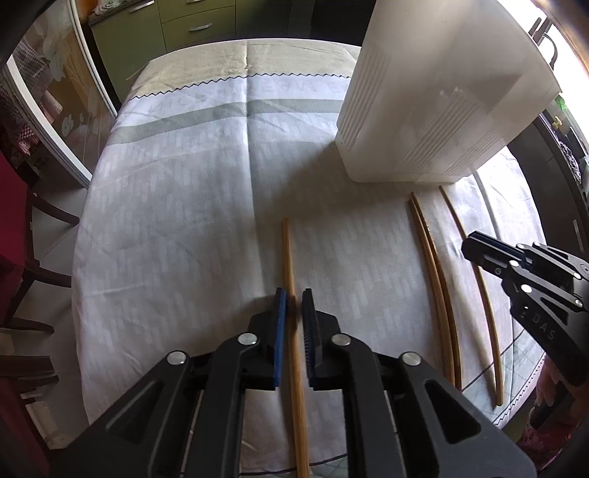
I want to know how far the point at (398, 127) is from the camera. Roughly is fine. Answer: 10 cm
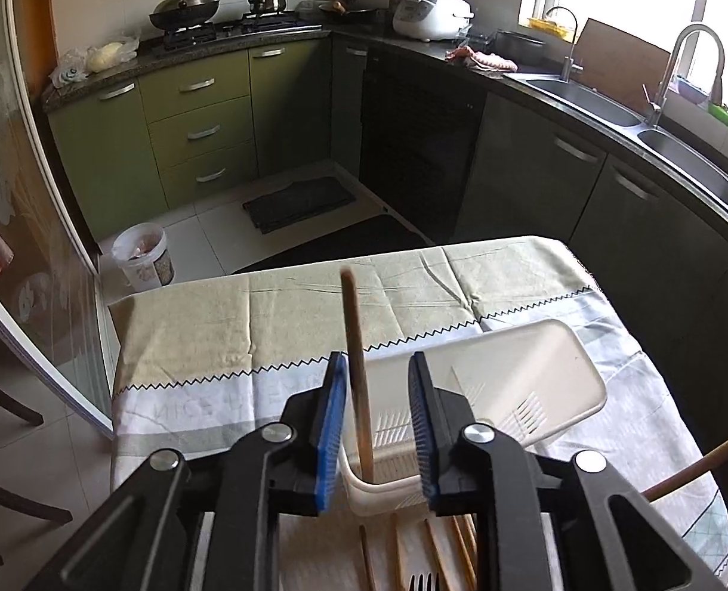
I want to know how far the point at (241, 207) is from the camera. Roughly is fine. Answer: 168 cm
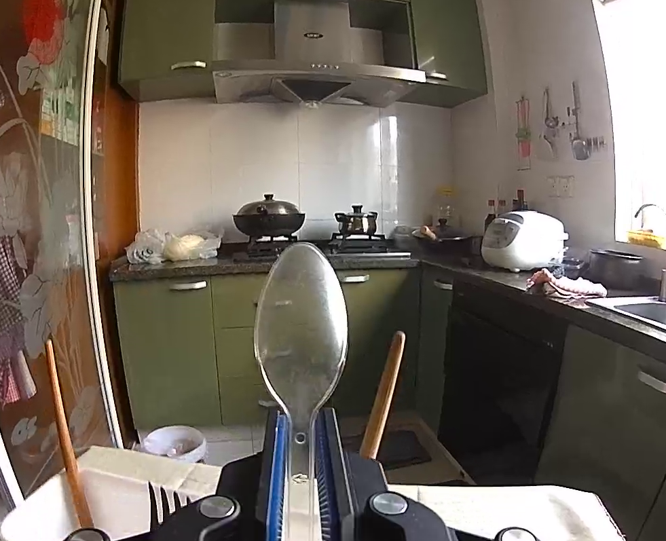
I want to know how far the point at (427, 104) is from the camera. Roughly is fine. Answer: 223 cm
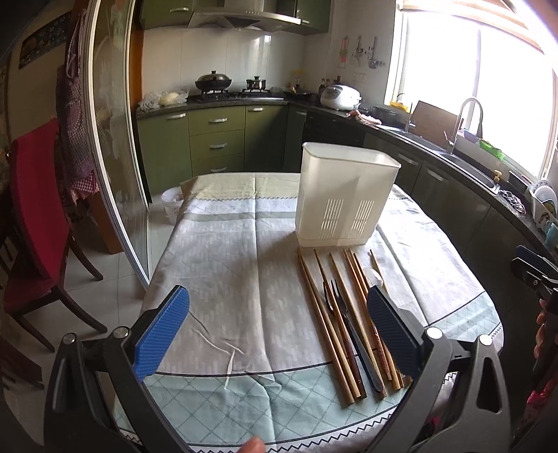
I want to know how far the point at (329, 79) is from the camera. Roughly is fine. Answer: 171 cm
